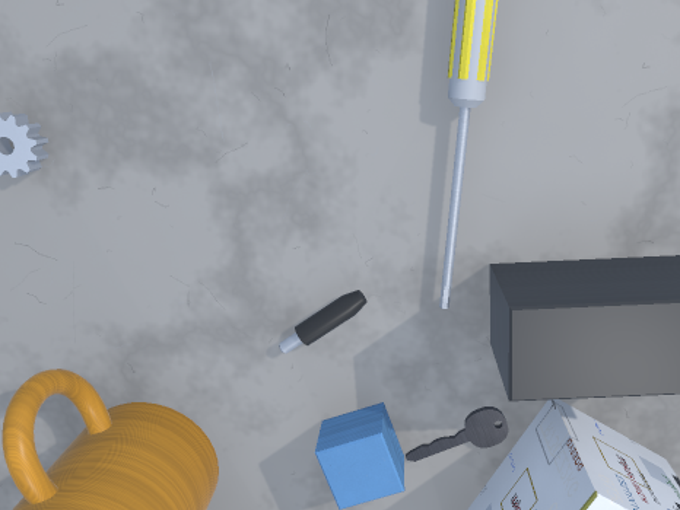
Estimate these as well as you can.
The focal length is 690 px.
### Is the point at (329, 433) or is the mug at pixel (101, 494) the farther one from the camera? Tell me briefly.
The point at (329, 433) is deeper.

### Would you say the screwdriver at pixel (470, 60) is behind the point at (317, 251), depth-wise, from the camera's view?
no

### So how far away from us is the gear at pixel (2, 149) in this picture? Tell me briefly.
Roughly 28.7 cm from the viewpoint.

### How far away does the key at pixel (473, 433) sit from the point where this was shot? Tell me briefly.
Around 30.5 cm.

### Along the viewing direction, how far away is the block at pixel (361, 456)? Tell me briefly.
Close to 28.3 cm.

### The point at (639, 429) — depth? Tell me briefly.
I'd say 30.1 cm.

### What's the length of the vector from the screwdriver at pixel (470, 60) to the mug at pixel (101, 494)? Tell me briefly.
~20.6 cm

